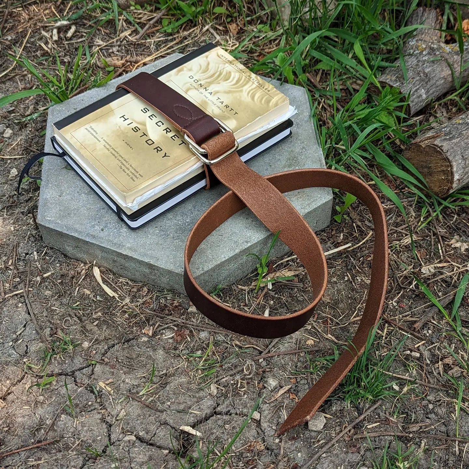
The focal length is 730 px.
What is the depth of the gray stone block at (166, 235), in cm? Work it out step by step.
Endpoints: (38, 194), (331, 194)
Physical size ≈ 29.2 cm
Apparent size = 331 - 38 = 293 px
Distance = focal length * physical size / apparent size = 730 * 29.2 / 293 = 72.8 cm
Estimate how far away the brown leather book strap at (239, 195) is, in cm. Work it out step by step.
Endpoints: (122, 82), (332, 392)
Physical size ≈ 36.8 cm
Apparent size = sqrt((332 - 122)^2 + (392 - 82)^2) = 374 px
Distance = focal length * physical size / apparent size = 730 * 36.8 / 374 = 71.8 cm
